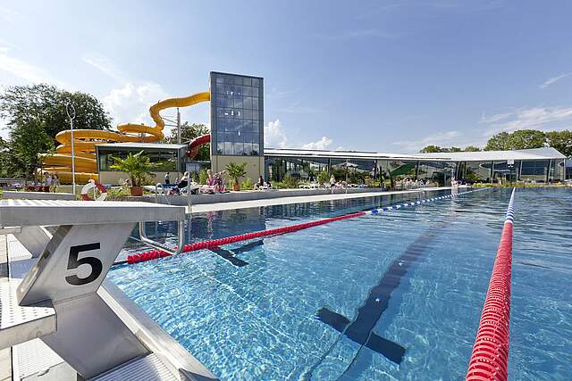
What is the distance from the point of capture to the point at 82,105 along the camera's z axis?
38188 millimetres

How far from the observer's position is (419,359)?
8.65ft

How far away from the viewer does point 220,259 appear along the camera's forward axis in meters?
5.52

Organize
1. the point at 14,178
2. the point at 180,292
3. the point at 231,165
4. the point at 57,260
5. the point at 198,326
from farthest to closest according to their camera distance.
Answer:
the point at 14,178
the point at 231,165
the point at 180,292
the point at 198,326
the point at 57,260

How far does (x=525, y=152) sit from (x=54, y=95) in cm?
6661

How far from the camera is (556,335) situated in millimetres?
2996

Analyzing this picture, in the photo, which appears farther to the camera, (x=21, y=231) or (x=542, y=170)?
(x=542, y=170)

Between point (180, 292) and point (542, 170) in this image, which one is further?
point (542, 170)

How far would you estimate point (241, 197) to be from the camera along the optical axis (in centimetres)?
1566

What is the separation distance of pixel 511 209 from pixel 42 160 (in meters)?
27.3

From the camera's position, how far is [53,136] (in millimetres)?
34094

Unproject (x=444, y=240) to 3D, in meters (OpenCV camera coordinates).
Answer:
(4.33, 1.36, 7.22)

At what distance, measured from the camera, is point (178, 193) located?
1346 cm

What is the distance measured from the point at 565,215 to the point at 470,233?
24.6 ft

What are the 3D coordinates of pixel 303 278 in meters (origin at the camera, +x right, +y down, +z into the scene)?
(0.30, 1.53, 4.57)

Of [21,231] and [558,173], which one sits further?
[558,173]

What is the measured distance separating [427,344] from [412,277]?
6.62 ft

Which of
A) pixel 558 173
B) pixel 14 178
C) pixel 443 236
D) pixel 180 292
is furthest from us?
pixel 558 173

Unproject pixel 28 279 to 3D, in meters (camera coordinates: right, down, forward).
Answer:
(-1.58, 0.55, 1.63)

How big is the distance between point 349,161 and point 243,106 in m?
14.0

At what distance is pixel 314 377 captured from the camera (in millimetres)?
2391

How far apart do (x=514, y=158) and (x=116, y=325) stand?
48118 mm

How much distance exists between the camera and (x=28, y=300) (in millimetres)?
1535
